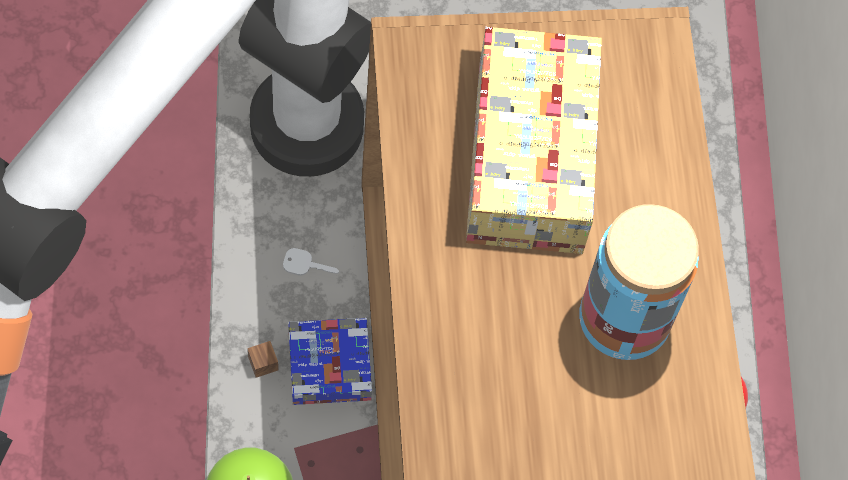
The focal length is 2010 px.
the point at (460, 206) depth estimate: 1.67 m
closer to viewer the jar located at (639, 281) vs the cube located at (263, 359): the jar
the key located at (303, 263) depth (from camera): 1.99 m
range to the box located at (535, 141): 1.62 m
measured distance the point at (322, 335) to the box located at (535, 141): 0.40 m
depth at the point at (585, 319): 1.60 m
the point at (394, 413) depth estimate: 1.92 m
